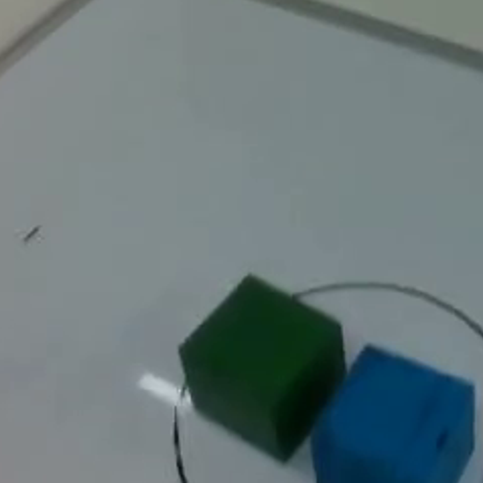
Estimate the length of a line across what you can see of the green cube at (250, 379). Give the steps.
Actual span ≈ 6.2 cm
Edges: (222, 424), (299, 302)
Span in the image = √((299 − 222)² + (424 − 302)²) = 144 px
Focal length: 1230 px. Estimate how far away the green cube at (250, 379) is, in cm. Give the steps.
Depth = focal length × actual span ÷ span in the image = 1230 × 6.2 ÷ 144 = 53.0 cm
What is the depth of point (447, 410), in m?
0.481
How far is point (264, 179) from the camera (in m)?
0.650
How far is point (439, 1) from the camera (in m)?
0.759
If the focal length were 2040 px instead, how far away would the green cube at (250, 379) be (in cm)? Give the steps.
Depth = focal length × actual span ÷ span in the image = 2040 × 6.2 ÷ 144 = 87.8 cm
